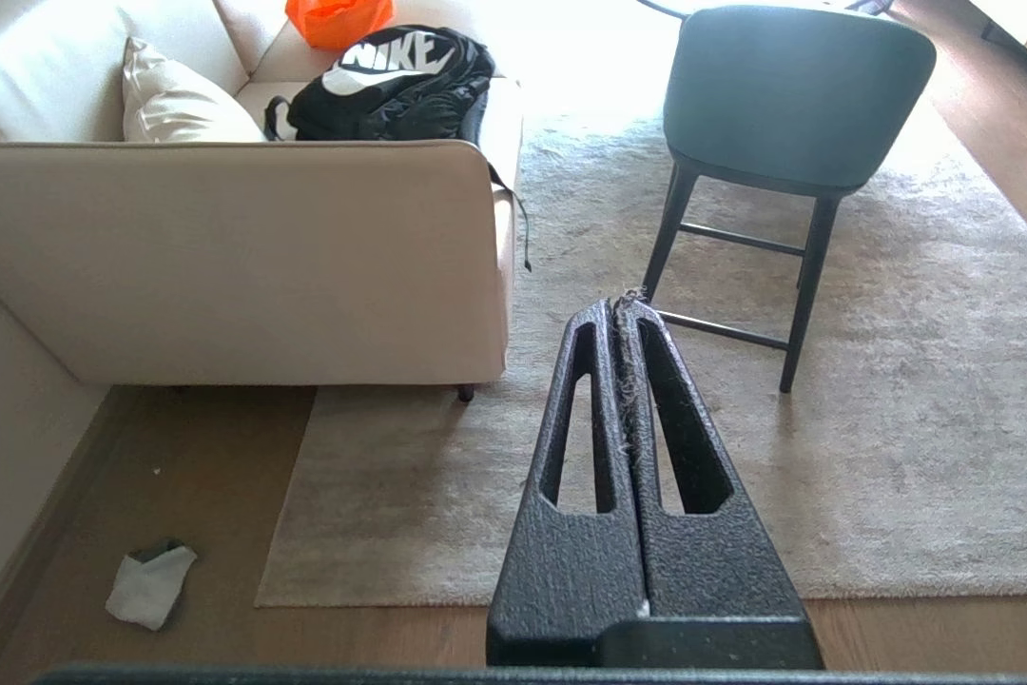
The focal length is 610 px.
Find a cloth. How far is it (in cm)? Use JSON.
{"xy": [150, 583], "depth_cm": 106.9}
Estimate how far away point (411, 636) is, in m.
1.059
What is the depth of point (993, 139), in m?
2.134
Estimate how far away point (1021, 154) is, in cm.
207.6
